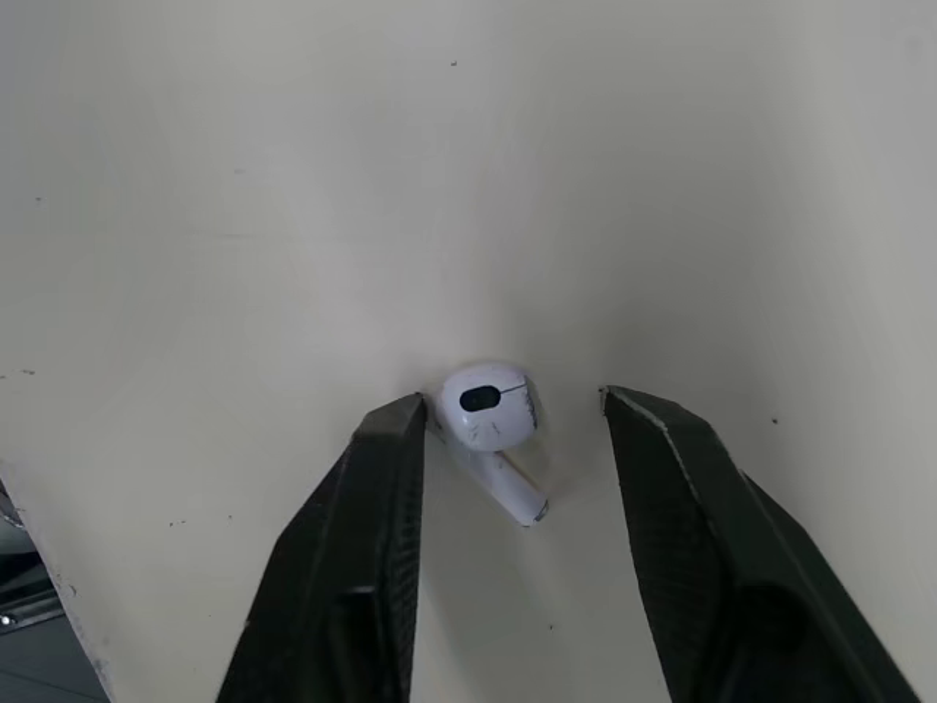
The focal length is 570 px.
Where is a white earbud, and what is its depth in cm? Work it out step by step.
Position in the image: (486, 413)
Edge pixels: (478, 367), (501, 504)
Apparent size = sqrt((501 - 478)^2 + (504 - 367)^2) = 139 px
Physical size: about 2.4 cm
Distance from the camera = focal length * physical size / apparent size = 570 * 2.4 / 139 = 9.8 cm
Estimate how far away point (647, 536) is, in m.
0.079
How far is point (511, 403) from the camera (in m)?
0.095
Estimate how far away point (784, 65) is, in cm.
9.3
